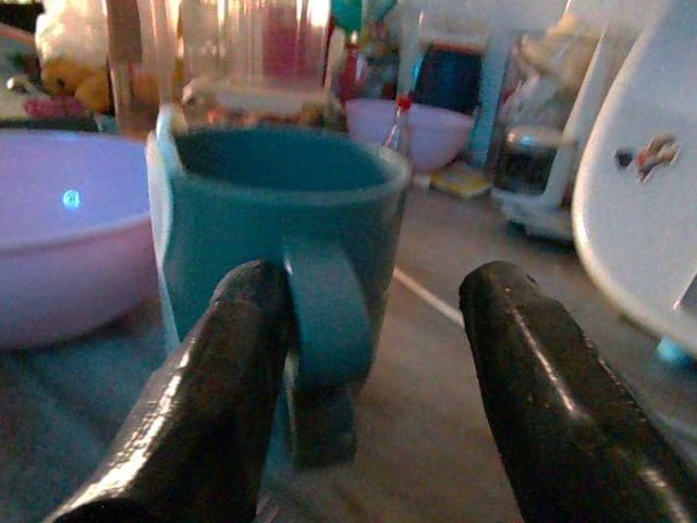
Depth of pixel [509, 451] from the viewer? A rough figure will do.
0.07 m
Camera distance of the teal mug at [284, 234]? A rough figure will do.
0.10 m
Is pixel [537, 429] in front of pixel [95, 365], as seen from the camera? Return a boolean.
true
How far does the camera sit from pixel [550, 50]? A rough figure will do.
0.48 m
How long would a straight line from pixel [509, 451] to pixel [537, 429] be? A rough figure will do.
0.01 m
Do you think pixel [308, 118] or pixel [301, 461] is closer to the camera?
pixel [301, 461]
